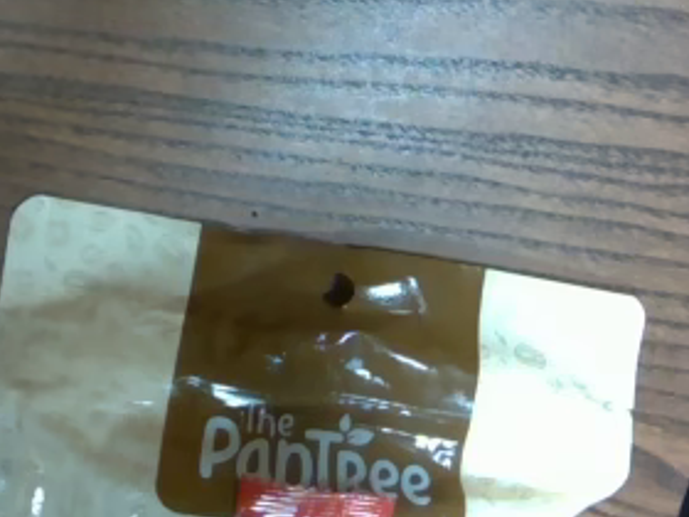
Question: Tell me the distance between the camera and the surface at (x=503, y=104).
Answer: Roughly 19.4 cm from the viewpoint.

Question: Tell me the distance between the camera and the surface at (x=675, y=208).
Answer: Roughly 20.8 cm from the viewpoint.

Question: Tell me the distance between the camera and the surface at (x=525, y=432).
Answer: Roughly 19.5 cm from the viewpoint.

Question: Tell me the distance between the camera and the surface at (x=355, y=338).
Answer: Roughly 18.6 cm from the viewpoint.

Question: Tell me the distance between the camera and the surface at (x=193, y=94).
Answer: Roughly 18.0 cm from the viewpoint.

